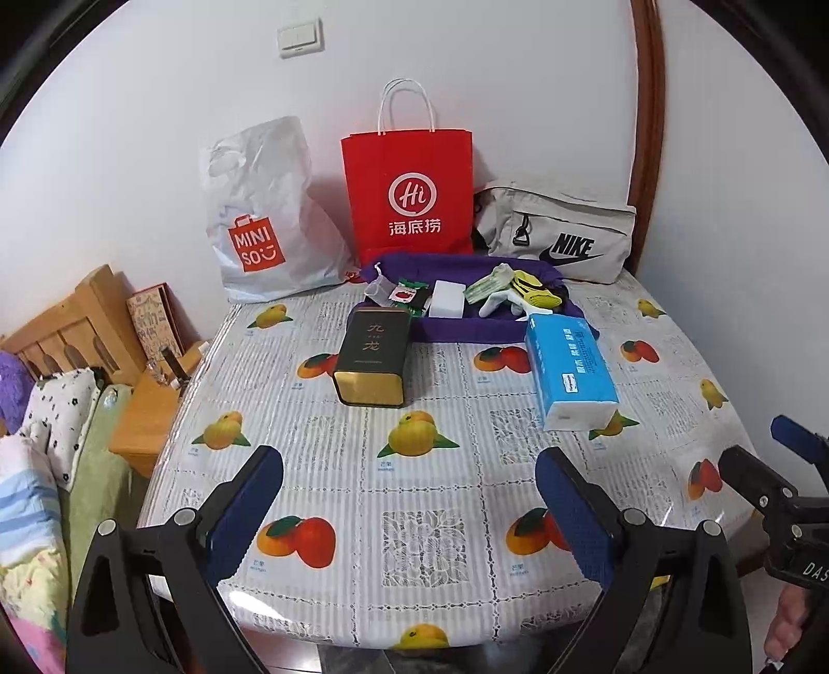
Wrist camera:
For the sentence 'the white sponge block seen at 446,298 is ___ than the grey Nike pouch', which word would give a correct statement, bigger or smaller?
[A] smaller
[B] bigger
[A]
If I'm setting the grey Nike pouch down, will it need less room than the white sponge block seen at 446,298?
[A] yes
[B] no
[B]
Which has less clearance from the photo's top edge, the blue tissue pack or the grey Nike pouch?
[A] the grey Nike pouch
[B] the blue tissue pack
[A]
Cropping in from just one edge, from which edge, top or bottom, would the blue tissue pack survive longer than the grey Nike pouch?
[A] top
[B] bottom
[A]
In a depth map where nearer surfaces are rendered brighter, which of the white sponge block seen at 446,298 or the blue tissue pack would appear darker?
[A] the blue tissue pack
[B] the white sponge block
[B]
